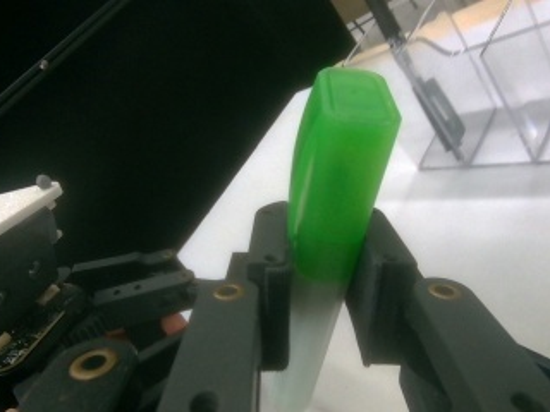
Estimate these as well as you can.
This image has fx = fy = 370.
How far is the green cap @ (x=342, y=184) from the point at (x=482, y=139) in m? 0.189m
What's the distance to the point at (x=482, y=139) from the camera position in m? 0.222m
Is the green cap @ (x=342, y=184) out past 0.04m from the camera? yes
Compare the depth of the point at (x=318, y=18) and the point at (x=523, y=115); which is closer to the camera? the point at (x=523, y=115)
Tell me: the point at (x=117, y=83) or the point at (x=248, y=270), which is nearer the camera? the point at (x=248, y=270)
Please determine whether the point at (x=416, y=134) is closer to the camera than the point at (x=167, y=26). yes
